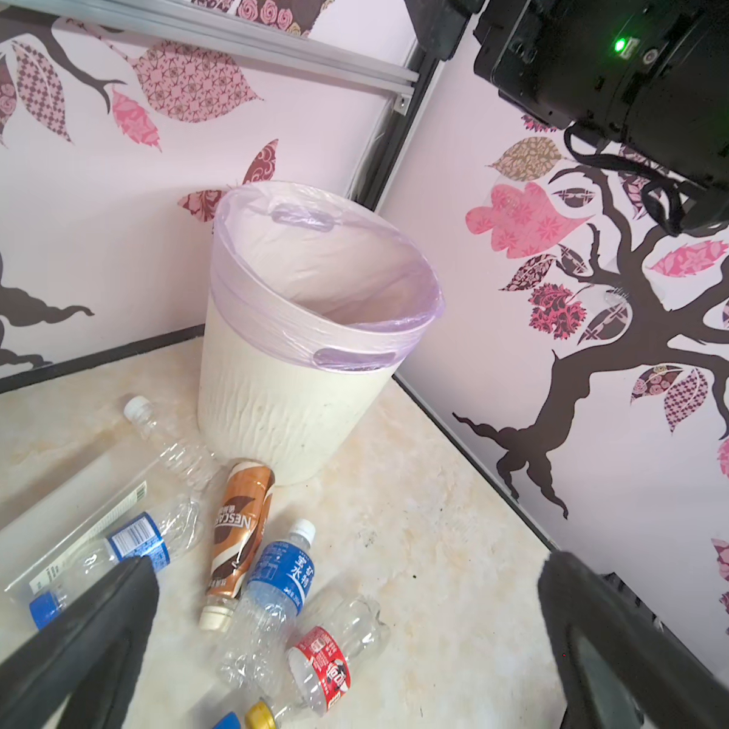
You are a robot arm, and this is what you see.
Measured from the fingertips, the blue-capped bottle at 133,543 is 396 mm away.
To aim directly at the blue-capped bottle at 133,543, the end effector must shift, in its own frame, down.
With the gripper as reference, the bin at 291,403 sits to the left.
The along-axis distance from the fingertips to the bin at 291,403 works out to 302 mm.
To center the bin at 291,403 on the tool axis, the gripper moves 52 mm left and 157 mm down.
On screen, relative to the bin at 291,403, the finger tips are lower.
